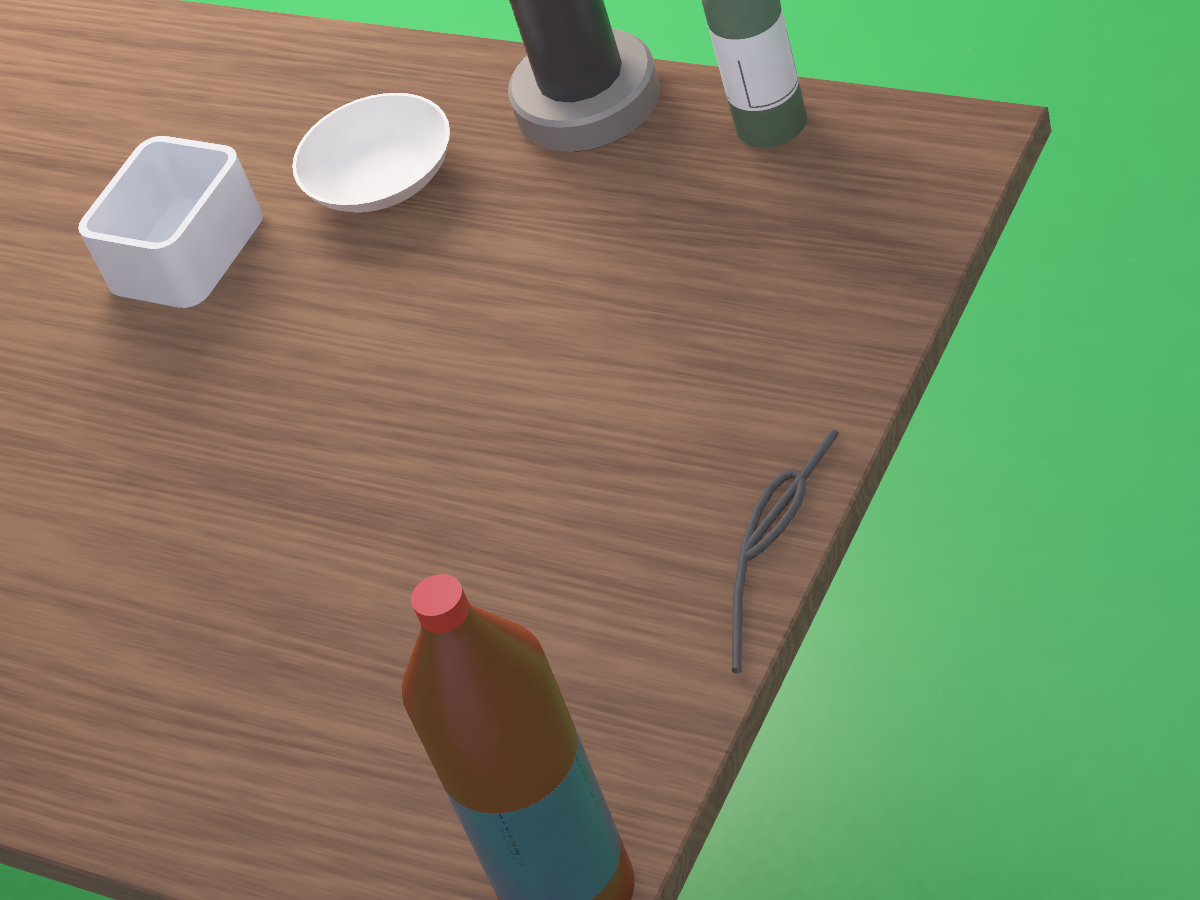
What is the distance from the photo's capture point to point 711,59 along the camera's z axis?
324.4 centimetres

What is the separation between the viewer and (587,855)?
1.628 m

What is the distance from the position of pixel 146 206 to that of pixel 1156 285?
3.730 ft

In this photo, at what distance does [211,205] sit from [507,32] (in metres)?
1.268

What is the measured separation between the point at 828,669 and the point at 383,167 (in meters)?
0.700

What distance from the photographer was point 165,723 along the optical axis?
1.888 meters

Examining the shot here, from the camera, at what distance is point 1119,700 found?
2.474m

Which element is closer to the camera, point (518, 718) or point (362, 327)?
point (518, 718)

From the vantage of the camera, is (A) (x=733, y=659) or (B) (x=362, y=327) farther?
(B) (x=362, y=327)

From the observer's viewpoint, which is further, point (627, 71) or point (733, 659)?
point (627, 71)

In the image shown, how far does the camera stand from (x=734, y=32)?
2061mm

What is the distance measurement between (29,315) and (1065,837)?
103.2 cm

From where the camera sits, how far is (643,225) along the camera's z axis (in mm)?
2120

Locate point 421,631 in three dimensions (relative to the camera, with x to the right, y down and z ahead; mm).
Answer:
(-103, 104, 1509)

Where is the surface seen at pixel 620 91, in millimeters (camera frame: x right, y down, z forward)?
(17, -298, 2184)

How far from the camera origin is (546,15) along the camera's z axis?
6.962 feet

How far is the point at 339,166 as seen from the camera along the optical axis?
225.1cm
